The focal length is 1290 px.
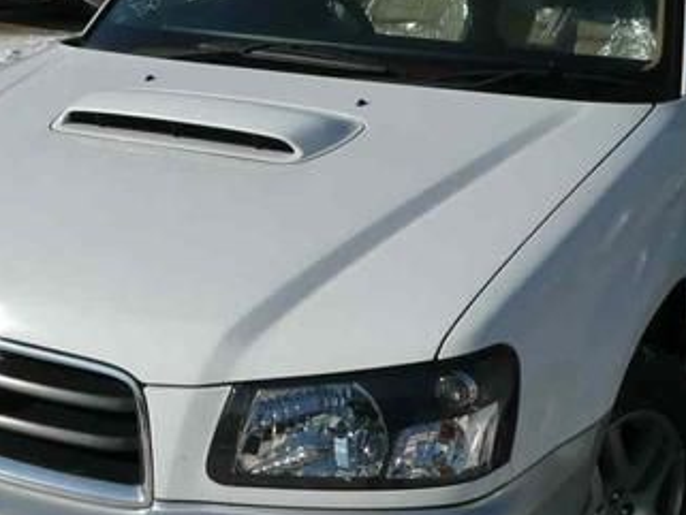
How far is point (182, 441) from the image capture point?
218 centimetres

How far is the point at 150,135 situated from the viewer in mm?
2858

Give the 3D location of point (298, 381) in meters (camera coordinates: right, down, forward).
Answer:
(-0.08, 0.21, 2.17)

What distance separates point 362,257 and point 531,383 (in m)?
0.38

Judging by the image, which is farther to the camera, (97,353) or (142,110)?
(142,110)

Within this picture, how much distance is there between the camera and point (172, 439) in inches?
85.8

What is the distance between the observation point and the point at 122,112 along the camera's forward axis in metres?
2.91

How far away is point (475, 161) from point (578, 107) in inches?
14.5

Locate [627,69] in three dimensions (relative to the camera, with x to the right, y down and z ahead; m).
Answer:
(0.68, -0.45, 3.10)

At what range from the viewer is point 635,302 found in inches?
102

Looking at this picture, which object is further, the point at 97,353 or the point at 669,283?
the point at 669,283

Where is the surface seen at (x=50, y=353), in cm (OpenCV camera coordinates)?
(-51, 17, 224)

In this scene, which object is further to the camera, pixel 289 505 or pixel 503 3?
pixel 503 3

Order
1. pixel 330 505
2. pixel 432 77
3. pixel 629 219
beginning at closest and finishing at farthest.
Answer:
pixel 330 505
pixel 629 219
pixel 432 77

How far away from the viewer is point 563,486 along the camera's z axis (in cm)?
231

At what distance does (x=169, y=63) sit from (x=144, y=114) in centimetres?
49

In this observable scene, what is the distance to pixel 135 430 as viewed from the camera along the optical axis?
2244mm

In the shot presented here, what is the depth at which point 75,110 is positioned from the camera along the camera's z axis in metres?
2.97

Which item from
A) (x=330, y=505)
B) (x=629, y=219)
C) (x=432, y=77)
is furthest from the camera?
(x=432, y=77)

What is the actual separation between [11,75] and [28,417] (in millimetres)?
1411

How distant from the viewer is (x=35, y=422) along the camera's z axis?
2310 mm

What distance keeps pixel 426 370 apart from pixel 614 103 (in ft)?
3.49

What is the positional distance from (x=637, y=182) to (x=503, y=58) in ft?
2.13
